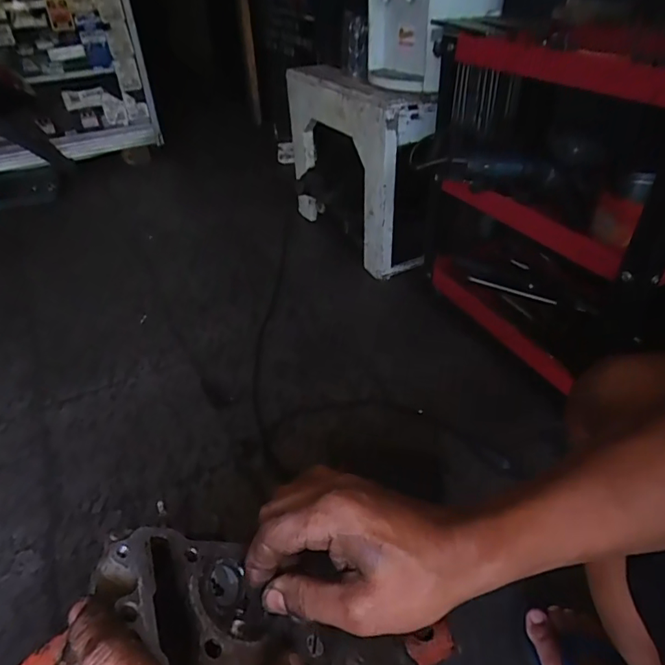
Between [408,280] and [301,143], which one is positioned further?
[301,143]

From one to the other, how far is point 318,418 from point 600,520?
66.7cm

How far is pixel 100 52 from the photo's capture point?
183.1cm

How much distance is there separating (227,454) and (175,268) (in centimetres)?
62.3

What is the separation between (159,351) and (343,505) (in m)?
0.892

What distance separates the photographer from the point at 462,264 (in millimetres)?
1065

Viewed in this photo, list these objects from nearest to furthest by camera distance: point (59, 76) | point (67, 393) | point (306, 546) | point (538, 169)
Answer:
1. point (306, 546)
2. point (538, 169)
3. point (67, 393)
4. point (59, 76)

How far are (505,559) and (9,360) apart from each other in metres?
1.131

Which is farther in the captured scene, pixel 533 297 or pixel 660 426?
pixel 533 297

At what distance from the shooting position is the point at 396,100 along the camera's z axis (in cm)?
113.0

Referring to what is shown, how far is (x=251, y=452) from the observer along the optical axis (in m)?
0.857

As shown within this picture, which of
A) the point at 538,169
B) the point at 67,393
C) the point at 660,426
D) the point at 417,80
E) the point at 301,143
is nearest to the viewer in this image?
the point at 660,426

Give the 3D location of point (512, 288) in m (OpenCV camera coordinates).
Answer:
(0.375, -0.091, 1.020)

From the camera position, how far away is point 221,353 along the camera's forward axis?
104.8cm

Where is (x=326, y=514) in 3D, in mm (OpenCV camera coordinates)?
(-3, 97, 259)

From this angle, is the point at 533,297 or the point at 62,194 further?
the point at 62,194

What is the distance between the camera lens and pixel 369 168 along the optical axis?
115.5 centimetres

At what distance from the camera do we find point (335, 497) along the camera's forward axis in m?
0.264

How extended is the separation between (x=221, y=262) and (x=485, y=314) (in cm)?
67.3

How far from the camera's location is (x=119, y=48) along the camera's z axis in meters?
1.859

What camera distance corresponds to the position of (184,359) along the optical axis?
3.424ft

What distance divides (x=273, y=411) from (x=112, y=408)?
31.0 centimetres

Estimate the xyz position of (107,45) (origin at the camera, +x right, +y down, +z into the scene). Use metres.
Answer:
(-0.841, -1.077, 1.831)
